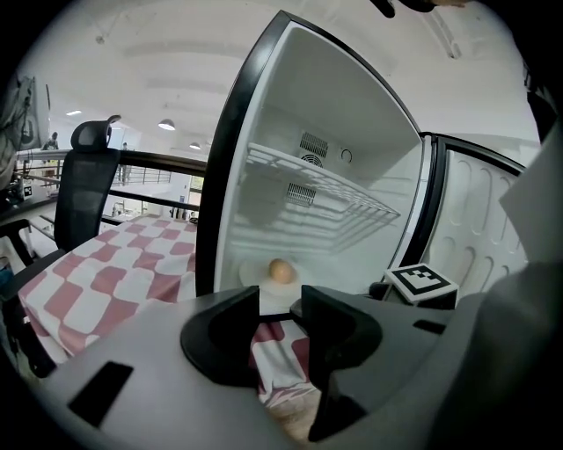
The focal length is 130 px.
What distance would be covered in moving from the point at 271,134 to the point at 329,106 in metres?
0.15

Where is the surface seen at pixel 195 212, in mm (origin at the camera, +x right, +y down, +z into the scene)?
(-441, -60, 620)

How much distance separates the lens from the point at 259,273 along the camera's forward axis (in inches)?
9.55

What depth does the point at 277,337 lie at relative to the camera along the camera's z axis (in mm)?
179

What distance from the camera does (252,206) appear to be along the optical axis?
12.87 inches

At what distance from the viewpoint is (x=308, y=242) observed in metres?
0.42

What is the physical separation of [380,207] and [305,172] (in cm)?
23.6

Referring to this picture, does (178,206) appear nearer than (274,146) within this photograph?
No

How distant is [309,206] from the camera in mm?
384

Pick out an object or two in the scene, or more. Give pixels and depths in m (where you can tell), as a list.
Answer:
- wire shelf (325, 189)
- brown egg (281, 272): 0.231 m
- white plate (263, 282): 0.226 m

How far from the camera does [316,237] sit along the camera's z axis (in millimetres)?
426

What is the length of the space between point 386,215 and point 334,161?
21.5 cm

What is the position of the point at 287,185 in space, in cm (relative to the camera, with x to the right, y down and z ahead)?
(1.7, -10.3, 34.3)

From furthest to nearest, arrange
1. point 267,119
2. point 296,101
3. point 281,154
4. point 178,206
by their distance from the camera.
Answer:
point 178,206 > point 267,119 > point 296,101 > point 281,154

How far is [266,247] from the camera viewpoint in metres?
0.37

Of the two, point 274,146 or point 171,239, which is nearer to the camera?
point 274,146

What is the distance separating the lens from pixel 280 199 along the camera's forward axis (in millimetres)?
348

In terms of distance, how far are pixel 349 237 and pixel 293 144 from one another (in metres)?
0.32
